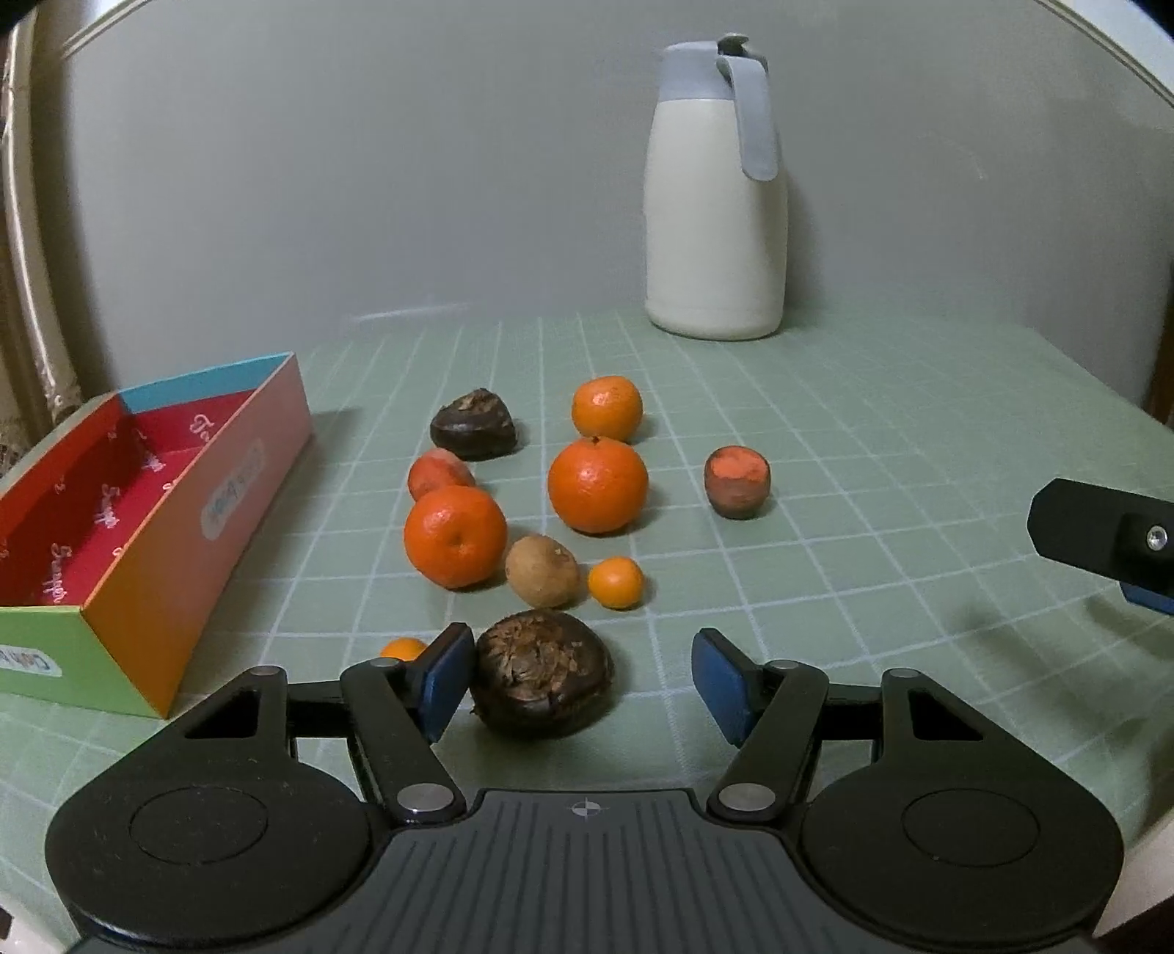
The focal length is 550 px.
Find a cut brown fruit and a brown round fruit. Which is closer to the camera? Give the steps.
Cut brown fruit: at (737, 482), depth ≈ 22.1 cm
Brown round fruit: at (541, 571), depth ≈ 18.3 cm
Depths: 18.3 < 22.1
Closer to the camera: brown round fruit
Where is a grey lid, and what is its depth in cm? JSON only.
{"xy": [693, 76], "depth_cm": 32.5}
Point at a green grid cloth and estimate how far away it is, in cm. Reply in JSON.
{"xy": [880, 454], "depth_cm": 27.8}
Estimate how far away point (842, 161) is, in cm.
45.4
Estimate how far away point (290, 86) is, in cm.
38.3
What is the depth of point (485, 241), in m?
0.501
